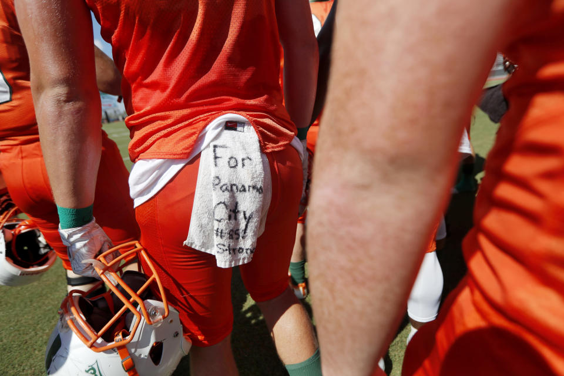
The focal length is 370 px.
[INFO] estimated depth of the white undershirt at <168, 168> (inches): 26.4
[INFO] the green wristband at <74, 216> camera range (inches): 31.1
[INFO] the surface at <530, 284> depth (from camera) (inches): 13.8
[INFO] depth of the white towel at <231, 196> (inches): 26.2
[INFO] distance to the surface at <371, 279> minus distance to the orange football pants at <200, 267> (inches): -14.5
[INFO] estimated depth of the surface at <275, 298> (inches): 34.4
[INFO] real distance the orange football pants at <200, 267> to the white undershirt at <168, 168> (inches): 8.0
